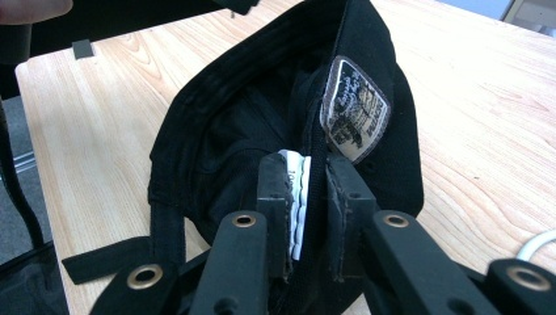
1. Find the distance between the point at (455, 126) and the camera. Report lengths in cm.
25.8
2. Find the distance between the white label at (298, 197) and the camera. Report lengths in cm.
8.8
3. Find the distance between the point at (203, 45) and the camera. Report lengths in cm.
36.6
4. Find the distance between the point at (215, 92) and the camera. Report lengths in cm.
22.5
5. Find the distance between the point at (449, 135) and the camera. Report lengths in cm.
24.9
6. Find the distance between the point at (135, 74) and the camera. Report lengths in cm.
32.0
